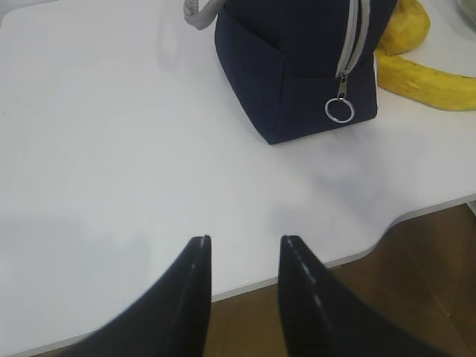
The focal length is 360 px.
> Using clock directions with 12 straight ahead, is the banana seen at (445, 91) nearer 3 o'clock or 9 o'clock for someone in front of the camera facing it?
9 o'clock.
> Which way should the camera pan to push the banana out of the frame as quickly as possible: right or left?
Left.
